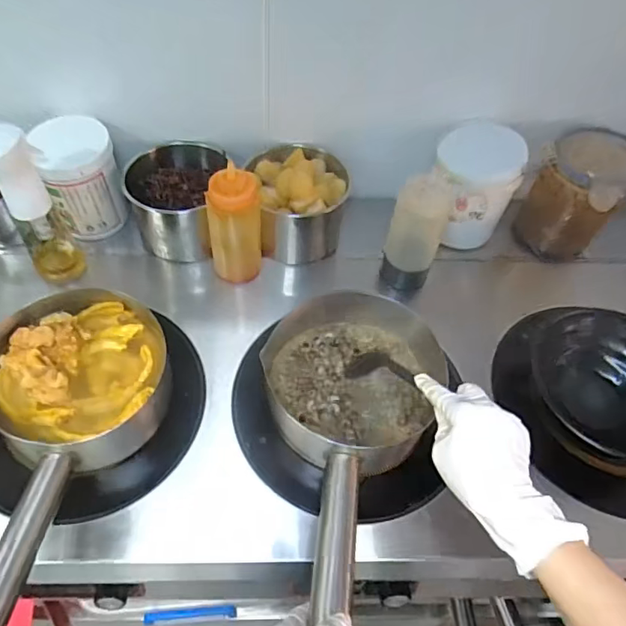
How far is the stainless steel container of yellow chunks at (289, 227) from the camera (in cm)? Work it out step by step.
Edges: (297, 143), (297, 265)
True size ≈ 17.9 cm
Size in the image = 265 - 143 = 122 px
Focal length ≈ 530 px
Distance from the camera = focal length × true size / size in the image = 530 × 17.9 / 122 = 77.8 cm
